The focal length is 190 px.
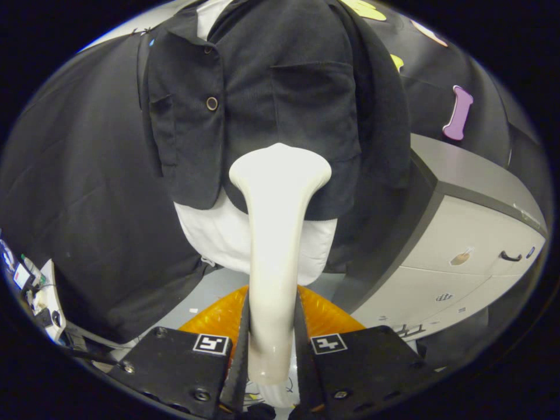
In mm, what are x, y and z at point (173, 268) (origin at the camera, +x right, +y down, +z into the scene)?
(-744, 465, 1105)

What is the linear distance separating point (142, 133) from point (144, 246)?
29.18 inches

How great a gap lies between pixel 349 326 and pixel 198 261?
1.40m

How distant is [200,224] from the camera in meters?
0.36

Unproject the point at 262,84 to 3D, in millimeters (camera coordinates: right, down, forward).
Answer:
(-20, -177, 181)

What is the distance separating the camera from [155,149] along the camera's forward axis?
0.31 meters

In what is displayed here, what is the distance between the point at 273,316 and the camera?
4.02 inches

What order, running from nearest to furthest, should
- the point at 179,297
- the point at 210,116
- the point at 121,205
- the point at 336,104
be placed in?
the point at 336,104 < the point at 210,116 < the point at 121,205 < the point at 179,297

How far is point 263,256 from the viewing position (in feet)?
0.41

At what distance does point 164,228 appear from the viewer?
3.244ft

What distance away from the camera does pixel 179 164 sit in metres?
0.29

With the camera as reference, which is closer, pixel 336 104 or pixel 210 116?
pixel 336 104

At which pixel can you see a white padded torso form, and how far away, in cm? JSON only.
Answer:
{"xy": [214, 230], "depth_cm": 35.9}

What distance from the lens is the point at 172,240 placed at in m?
1.06

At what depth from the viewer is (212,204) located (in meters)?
0.30

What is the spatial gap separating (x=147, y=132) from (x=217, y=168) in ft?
0.72

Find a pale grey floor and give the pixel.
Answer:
(214, 286)

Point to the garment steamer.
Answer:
[274, 233]

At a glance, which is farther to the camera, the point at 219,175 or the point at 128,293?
the point at 128,293

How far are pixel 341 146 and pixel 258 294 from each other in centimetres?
19.2
